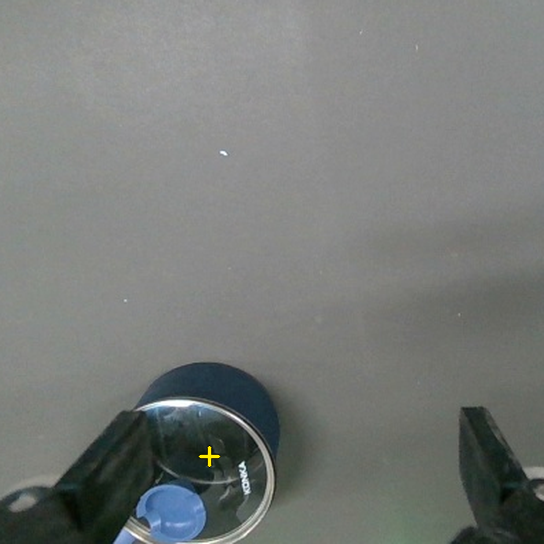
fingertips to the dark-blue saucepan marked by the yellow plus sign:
11.6 cm to the left / 17.6 cm down / 33.5 cm forward
